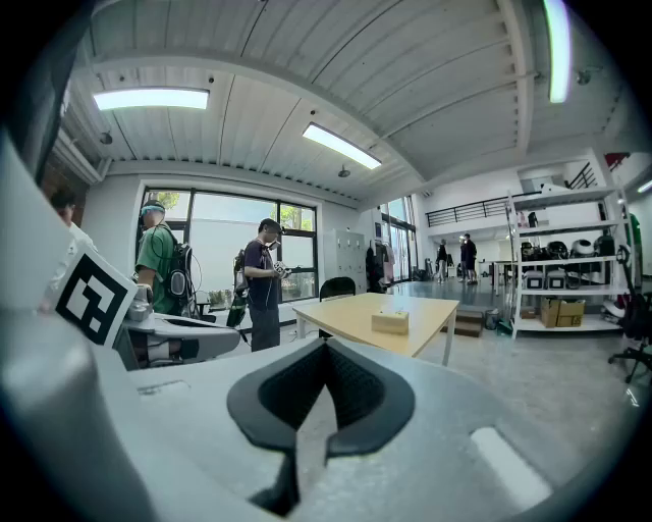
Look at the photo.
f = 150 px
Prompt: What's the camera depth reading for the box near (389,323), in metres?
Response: 0.63

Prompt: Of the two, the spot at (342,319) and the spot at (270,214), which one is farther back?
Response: spot at (270,214)

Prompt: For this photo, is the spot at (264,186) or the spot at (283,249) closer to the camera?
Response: spot at (264,186)

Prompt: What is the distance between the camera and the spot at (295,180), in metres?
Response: 2.76

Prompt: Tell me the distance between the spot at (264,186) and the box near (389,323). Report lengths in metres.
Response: 2.84

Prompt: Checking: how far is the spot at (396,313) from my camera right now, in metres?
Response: 0.67

